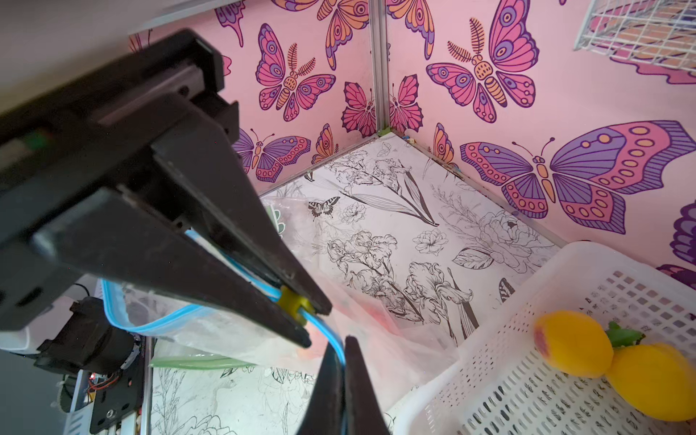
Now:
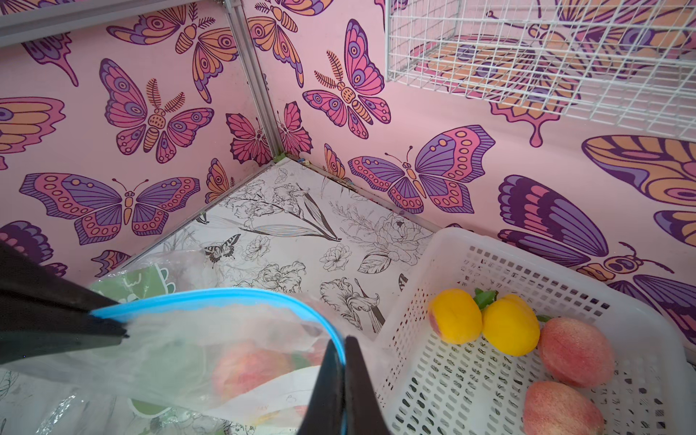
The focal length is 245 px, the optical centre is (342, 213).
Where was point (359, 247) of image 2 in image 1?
[457, 237]
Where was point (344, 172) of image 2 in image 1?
[452, 156]
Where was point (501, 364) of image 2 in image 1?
[624, 418]
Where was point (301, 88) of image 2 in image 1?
[427, 60]
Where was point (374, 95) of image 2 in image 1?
[518, 72]
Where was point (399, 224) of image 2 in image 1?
[510, 225]
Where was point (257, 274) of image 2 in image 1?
[351, 237]
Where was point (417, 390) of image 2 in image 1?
[502, 401]
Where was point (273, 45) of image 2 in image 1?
[407, 13]
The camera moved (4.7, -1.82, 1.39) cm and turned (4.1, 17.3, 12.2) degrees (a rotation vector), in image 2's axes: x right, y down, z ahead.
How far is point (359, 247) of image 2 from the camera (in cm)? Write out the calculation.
In image 1: (457, 237)
Lens distortion: small
Without the rotation = (457, 237) rotated by (-4.1, -17.3, -12.2) degrees = (381, 236)
Shift in x = 381 − 359 = 22 px
Pixels from centre = 381 − 342 = 39 px
Depth = (focal length × move right − pixels from centre × move ahead) / shift = (245 × 4.7 − 39 × 1.39) / 22 = (1151.5 − 54.21) / 22 = 1097.29 / 22 = 49.9 cm
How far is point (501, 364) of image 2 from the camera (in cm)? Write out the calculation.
In image 1: (624, 418)
Lens distortion: small, but non-square pixels can throw off triangulation
Estimated depth ≈ 34.6 cm
